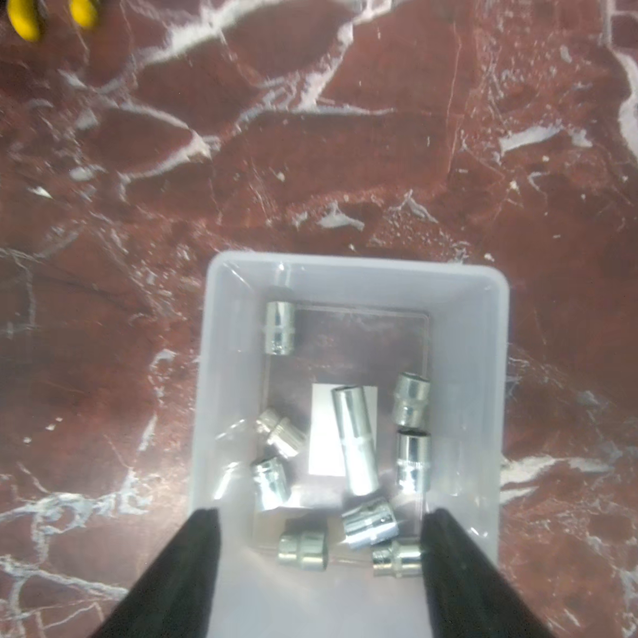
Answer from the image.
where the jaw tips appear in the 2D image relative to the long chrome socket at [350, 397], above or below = Below
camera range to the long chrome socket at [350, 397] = 19.9 centimetres
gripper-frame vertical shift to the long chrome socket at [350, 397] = Down 3.7 centimetres
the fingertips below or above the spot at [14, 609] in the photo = Above
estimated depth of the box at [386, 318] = 20.2 centimetres
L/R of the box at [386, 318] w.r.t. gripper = Right
